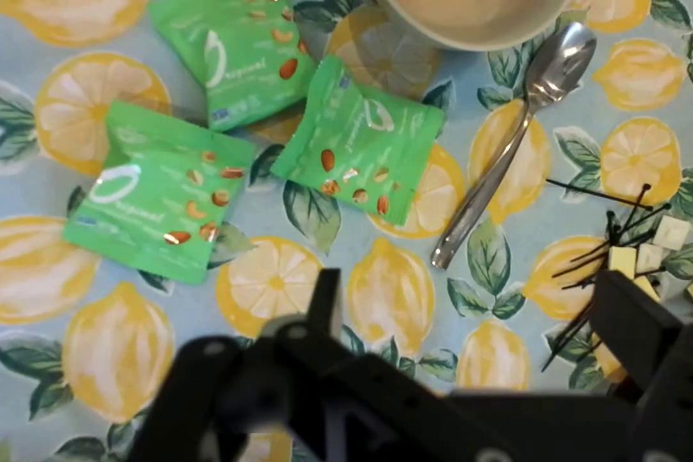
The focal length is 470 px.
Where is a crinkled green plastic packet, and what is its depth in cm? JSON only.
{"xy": [232, 37], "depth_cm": 28.9}
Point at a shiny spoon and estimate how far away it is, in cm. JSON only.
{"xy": [560, 63], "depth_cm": 33.2}
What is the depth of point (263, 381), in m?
0.11
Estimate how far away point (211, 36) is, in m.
0.29
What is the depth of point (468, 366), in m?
0.37
